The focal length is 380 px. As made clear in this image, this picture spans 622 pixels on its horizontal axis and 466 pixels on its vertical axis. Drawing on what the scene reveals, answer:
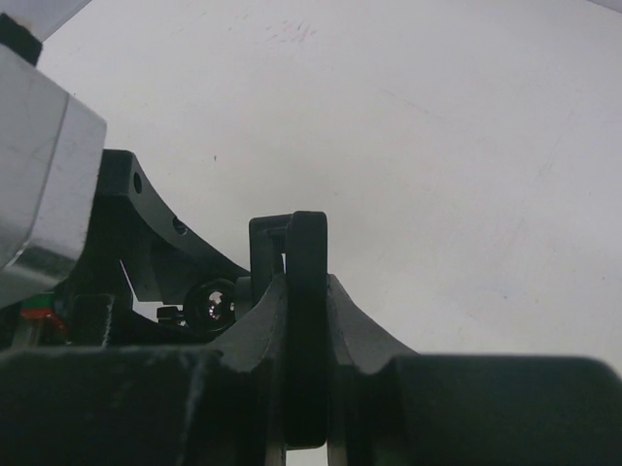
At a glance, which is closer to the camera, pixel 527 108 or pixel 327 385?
pixel 327 385

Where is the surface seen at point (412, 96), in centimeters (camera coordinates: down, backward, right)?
(-15.9, -42.4, 11.3)

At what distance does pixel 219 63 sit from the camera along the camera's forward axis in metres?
0.45

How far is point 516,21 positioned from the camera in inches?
18.08

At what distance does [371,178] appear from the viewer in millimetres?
390

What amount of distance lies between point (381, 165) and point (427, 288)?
0.14 metres

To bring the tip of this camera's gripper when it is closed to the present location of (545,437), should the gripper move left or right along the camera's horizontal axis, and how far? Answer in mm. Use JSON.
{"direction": "right", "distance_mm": 20}

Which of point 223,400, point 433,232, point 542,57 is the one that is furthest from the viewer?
point 542,57

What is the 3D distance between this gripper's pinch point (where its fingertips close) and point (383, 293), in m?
0.21

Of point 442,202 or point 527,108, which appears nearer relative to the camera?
point 442,202

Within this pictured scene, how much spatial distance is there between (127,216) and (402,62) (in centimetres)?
41.3

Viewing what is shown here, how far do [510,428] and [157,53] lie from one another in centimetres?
53.3

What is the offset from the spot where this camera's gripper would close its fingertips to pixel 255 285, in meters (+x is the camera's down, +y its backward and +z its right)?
(0.004, -0.018, -0.024)

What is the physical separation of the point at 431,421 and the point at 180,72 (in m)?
0.50

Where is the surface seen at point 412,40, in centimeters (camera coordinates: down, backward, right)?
(-23.9, -45.4, 12.1)

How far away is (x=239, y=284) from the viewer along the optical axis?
0.17 meters

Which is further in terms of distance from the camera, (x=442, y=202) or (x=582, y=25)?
(x=582, y=25)

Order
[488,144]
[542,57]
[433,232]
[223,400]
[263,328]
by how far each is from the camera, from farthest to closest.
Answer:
1. [542,57]
2. [488,144]
3. [433,232]
4. [263,328]
5. [223,400]

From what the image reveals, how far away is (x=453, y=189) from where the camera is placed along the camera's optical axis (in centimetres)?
38.2

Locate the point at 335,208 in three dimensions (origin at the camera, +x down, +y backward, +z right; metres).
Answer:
(-0.030, -0.379, 0.024)

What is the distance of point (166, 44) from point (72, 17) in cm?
14.1

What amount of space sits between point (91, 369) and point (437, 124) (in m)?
0.43

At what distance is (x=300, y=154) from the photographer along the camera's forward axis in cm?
40.2

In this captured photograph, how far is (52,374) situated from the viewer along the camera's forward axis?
0.03 meters

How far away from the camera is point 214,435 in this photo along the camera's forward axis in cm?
4.6

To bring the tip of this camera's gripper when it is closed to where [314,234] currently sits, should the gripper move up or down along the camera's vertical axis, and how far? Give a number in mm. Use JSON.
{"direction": "up", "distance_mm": 19}

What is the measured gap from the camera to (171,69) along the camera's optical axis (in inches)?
17.72
